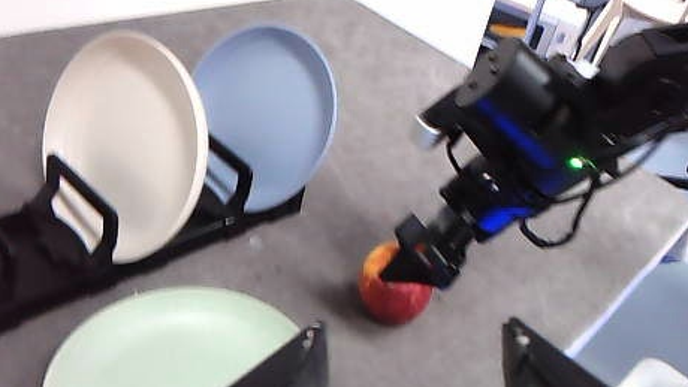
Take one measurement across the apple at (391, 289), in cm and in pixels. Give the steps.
True size ~ 7.4 cm
Opposite edges: (366, 257), (414, 317)
Size in pixels = sqrt((414 - 366)**2 + (317 - 257)**2) = 77 px
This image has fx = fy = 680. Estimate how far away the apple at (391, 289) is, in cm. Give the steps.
Distance = focal length * true size / size in pixels = 680 * 7.4 / 77 = 65.4 cm
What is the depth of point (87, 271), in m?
0.58
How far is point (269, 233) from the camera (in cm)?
71.4
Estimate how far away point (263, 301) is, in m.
0.64
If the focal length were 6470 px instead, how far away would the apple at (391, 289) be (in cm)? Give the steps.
Distance = focal length * true size / size in pixels = 6470 * 7.4 / 77 = 621.8 cm
